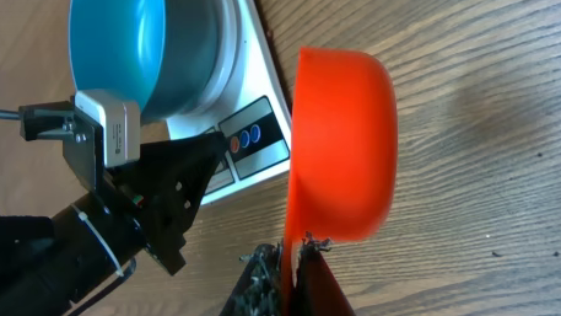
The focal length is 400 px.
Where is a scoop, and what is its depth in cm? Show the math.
Pixel: (345, 138)
Edges: (290, 174), (394, 182)
Span in pixels = √((394 − 290)² + (182 − 174)²) = 104 px
Physical span ≈ 2.9 cm
Distance from the camera = focal length × physical span ÷ span in pixels = 400 × 2.9 ÷ 104 = 11.2 cm
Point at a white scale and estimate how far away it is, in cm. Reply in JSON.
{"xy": [242, 105], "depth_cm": 34.1}
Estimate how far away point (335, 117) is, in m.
0.104
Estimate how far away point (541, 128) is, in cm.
22.0
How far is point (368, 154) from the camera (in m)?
0.104
